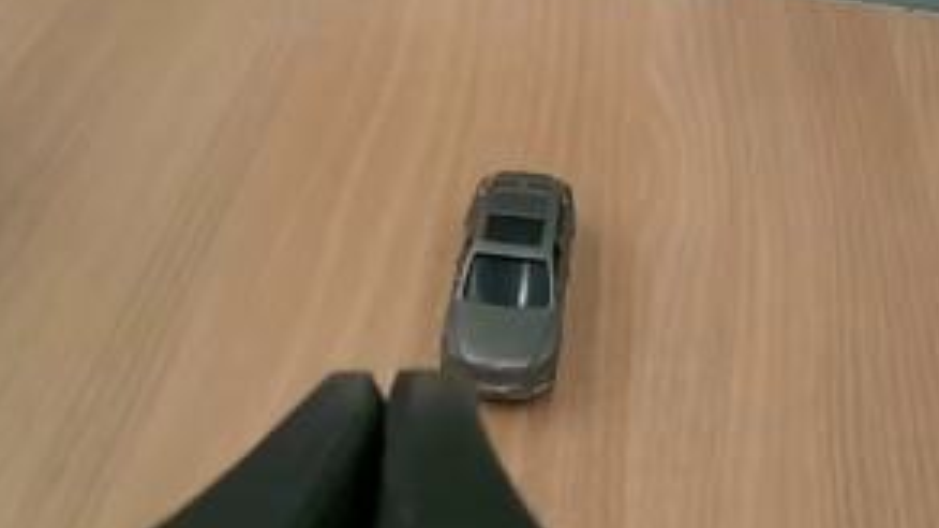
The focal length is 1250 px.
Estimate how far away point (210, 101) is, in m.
0.36
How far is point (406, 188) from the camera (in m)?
0.34
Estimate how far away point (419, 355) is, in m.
0.29
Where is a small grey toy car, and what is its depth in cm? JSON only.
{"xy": [503, 336], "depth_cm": 27.6}
